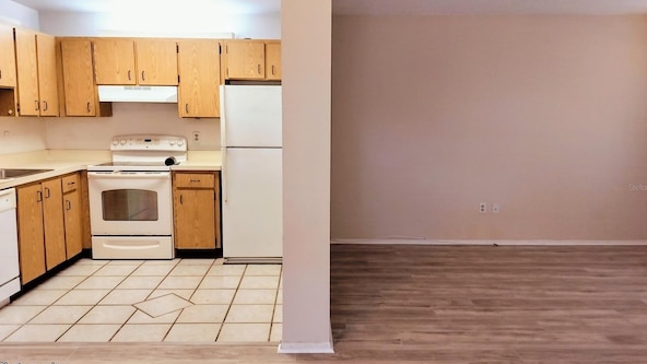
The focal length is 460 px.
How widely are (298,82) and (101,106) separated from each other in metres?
2.94

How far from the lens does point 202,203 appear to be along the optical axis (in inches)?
169

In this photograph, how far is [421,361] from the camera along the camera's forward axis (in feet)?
7.96

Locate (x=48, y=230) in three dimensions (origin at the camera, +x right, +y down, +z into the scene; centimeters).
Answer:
(-222, 39, 369)

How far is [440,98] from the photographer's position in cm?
475

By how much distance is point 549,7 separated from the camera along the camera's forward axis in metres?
4.33

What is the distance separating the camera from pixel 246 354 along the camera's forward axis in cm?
246

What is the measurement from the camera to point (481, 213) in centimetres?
488

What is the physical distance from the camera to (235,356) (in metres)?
2.43

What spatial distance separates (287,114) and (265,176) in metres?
1.83

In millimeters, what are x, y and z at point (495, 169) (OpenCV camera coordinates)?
(1775, -123, 4821)

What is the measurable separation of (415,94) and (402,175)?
32.8 inches

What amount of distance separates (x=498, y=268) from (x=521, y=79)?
6.44 feet

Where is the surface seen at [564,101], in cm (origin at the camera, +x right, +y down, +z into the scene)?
(243, -82, 474)

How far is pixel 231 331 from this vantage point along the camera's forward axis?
281cm

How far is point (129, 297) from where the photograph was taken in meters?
3.36

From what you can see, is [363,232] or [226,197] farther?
[363,232]

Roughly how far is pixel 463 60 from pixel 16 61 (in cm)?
404

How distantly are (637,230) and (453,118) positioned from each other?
7.40 ft
